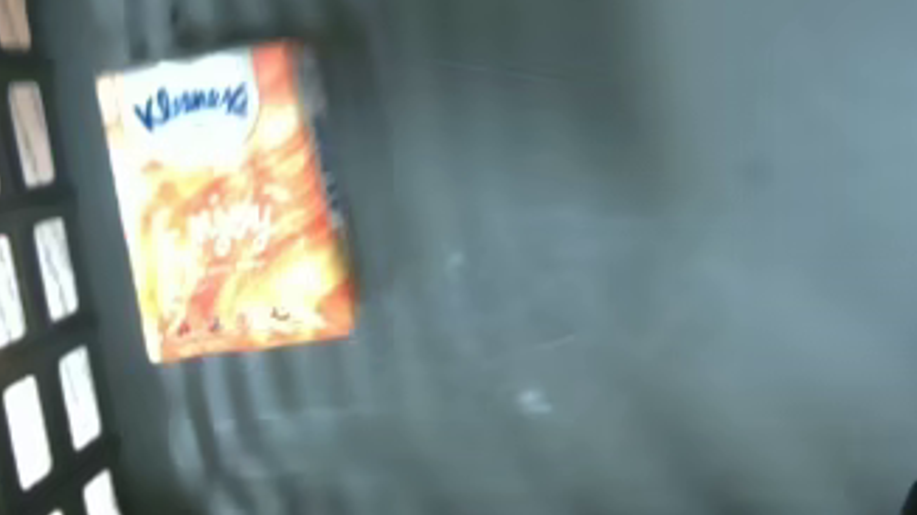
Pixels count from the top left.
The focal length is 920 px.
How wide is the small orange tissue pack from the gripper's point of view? Close to 5.3 cm.
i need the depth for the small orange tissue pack Around 23.3 cm.
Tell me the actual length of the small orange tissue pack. I make the small orange tissue pack about 7.6 cm.
